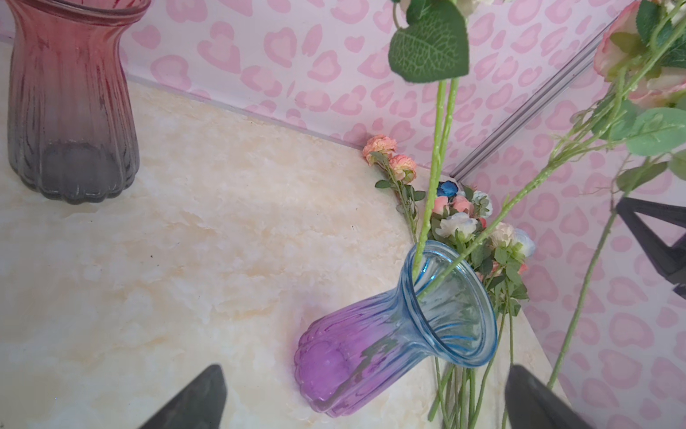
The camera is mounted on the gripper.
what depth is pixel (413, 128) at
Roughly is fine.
That's 75 cm.
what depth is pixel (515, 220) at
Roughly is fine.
That's 80 cm.
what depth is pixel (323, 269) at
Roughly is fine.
That's 47 cm.
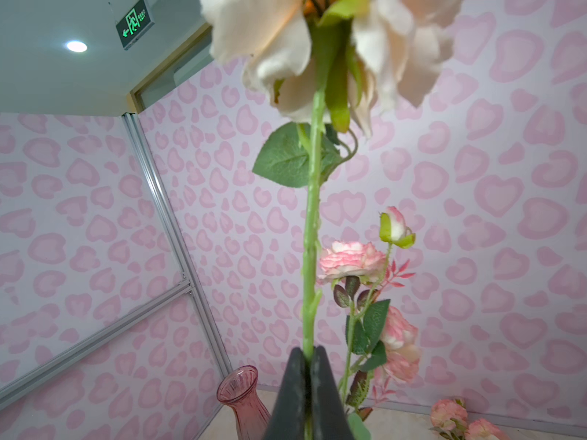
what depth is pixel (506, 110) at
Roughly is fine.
That's 41 cm.
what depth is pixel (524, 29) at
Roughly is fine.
That's 38 cm.
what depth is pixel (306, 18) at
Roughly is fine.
That's 7 cm.
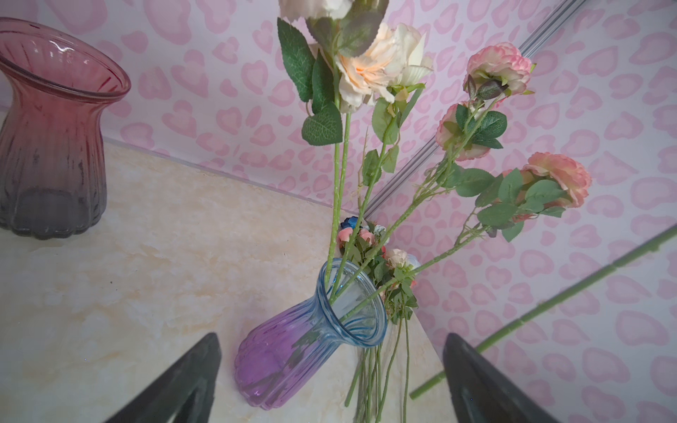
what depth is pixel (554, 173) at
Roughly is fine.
That's 29 cm.
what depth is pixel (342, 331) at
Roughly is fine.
That's 23 cm.
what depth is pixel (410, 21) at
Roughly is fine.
That's 56 cm.
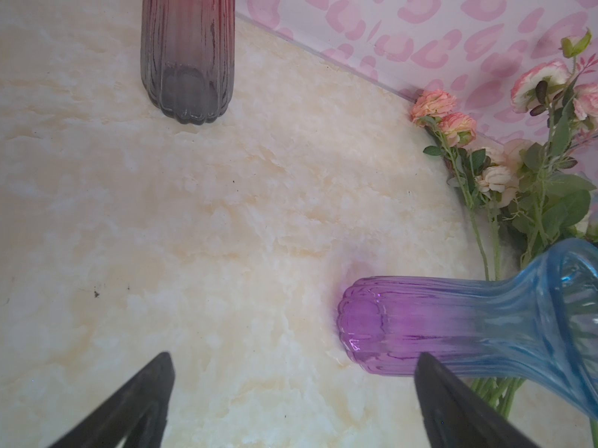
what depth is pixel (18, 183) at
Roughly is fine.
That's 23 cm.
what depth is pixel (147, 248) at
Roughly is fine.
That's 26 cm.
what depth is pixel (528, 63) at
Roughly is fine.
That's 50 cm.
